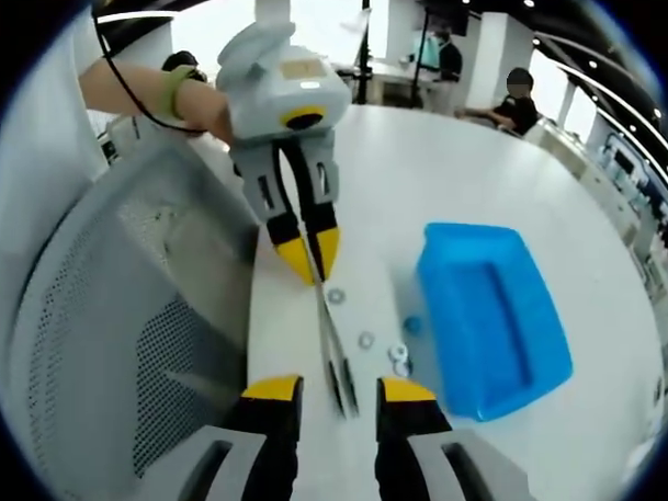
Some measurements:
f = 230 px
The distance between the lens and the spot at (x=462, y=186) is 34 centimeters.
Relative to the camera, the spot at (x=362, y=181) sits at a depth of 33 centimeters.
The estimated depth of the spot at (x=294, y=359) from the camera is 17 centimeters.
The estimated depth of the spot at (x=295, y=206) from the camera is 29 centimeters.
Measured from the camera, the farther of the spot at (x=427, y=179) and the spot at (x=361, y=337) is the spot at (x=427, y=179).
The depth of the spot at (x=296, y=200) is 30 centimeters.
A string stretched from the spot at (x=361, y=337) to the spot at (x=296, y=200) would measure 19 centimeters.
